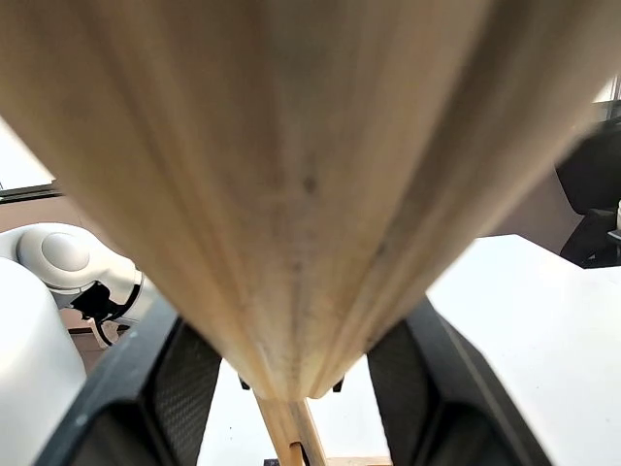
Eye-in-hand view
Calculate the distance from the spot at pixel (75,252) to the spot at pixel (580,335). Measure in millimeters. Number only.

706

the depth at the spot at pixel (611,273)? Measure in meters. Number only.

0.607

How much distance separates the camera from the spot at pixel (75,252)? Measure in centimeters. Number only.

29.8

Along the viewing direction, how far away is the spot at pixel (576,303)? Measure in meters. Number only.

0.538

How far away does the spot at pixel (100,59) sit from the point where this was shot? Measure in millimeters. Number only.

44

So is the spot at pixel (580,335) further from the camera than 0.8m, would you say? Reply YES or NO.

NO

